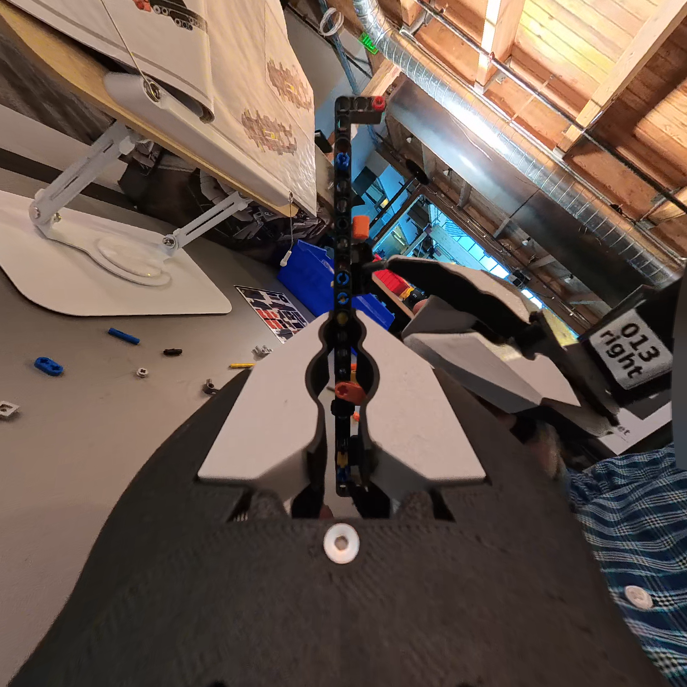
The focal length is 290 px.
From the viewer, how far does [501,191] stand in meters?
3.835

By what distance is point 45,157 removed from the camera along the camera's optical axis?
37.5 cm

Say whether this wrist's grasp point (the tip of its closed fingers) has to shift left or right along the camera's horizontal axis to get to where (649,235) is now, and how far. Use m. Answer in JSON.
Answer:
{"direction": "right", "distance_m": 3.216}

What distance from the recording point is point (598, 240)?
135.47 inches

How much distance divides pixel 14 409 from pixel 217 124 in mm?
258

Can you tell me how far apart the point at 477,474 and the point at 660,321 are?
0.177m

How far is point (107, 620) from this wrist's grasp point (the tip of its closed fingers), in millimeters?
128

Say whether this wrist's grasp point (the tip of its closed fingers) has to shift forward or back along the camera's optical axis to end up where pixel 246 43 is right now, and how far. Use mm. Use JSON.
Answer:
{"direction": "forward", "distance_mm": 139}

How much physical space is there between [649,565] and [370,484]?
0.671ft

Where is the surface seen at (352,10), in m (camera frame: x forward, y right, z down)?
(3.952, 0.130, -4.560)

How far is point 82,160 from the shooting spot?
238mm

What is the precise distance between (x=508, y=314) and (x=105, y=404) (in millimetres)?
272

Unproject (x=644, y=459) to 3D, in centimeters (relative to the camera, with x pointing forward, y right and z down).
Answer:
(27.3, 28.5, 11.0)

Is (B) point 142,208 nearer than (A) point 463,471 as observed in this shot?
No

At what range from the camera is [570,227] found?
355.8 centimetres

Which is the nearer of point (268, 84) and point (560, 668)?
point (560, 668)

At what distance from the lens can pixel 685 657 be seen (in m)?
0.132

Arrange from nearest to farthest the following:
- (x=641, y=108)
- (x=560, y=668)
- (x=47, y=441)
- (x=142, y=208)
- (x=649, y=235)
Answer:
(x=560, y=668), (x=47, y=441), (x=142, y=208), (x=641, y=108), (x=649, y=235)

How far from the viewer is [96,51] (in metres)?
0.174

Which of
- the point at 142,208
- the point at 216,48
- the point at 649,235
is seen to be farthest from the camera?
the point at 649,235

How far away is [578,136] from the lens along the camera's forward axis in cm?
295.2

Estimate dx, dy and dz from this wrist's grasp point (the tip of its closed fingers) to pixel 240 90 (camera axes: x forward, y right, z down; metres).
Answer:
(0.132, -0.101, -0.233)

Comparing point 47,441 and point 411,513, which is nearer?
point 411,513

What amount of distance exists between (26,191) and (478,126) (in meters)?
4.290

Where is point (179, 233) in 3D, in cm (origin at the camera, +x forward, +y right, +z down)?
(39.1, -22.3, -14.9)

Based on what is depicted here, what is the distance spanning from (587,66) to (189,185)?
13.961 feet

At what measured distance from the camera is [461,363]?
11.0cm
